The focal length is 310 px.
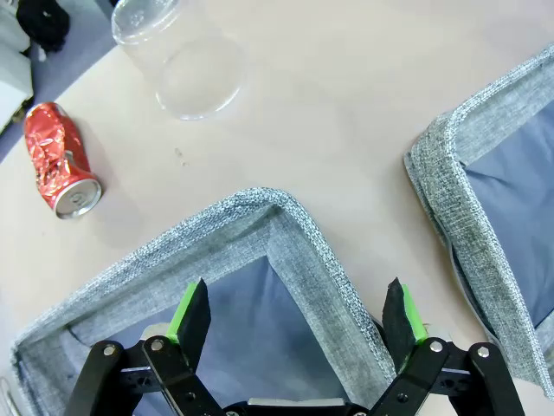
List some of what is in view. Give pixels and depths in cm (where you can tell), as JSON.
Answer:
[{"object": "clear plastic cup", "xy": [178, 55]}, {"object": "dented red soda can", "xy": [59, 160], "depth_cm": 23.2}]

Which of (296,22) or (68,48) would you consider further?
(68,48)

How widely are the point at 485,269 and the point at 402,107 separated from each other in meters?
0.143

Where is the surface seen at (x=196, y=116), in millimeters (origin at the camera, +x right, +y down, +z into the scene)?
(-73, -85, 262)

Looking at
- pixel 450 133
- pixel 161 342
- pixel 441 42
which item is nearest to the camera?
pixel 161 342

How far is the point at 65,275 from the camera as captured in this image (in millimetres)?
269

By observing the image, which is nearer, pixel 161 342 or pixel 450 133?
pixel 161 342

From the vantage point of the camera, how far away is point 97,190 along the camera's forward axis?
0.259m

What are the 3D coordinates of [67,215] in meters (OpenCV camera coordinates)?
(-0.202, 0.002, 0.250)

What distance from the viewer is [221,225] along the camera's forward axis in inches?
6.63

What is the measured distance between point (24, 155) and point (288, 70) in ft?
1.108

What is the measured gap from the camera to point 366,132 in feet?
0.783

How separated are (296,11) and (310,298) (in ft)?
0.847

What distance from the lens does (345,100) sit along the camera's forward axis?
0.799 feet

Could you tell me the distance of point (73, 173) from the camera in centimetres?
23.0

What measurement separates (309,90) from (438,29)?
0.483 feet

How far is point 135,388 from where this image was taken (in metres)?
0.087

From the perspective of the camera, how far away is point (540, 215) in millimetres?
204
